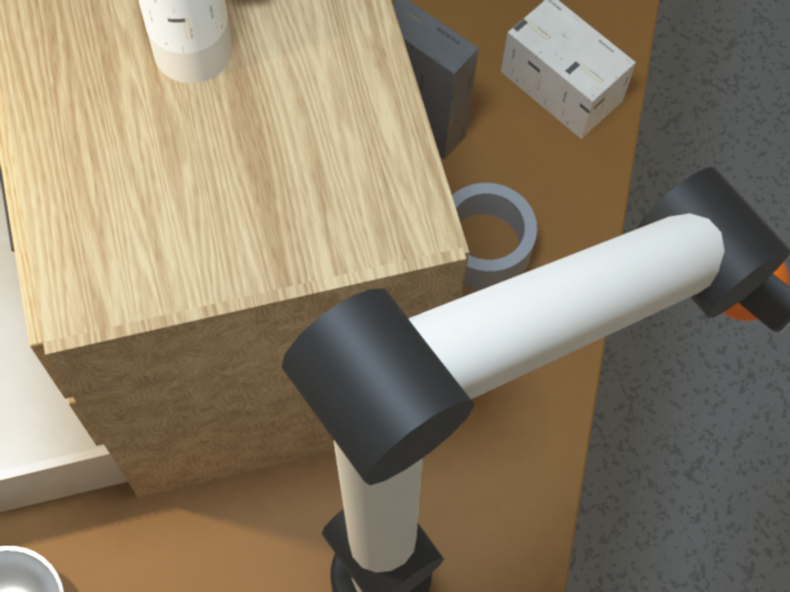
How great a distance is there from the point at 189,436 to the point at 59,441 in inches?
7.92

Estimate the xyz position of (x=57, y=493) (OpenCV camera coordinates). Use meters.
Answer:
(-0.320, 0.188, 1.225)

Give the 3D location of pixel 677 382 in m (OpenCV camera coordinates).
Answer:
(0.507, 0.155, 2.311)

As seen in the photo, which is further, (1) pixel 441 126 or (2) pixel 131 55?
(1) pixel 441 126

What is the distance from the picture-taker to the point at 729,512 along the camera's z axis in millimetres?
2219

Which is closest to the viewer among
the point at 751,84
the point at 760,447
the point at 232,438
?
the point at 232,438

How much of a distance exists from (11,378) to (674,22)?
1.758 meters

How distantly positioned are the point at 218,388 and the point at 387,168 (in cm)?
23.1

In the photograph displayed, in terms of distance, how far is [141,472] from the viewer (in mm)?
1178

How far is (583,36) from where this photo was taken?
4.514ft

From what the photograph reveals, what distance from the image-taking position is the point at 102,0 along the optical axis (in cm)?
100.2

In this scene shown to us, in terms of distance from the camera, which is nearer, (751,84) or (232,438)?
(232,438)

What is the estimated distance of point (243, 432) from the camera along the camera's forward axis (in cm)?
114.9

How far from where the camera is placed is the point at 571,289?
2.503ft

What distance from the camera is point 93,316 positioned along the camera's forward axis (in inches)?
35.35

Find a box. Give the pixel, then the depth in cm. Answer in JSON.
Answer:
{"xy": [567, 66], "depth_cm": 136.0}

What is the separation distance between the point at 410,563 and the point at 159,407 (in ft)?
0.783

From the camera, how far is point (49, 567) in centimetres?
118.7
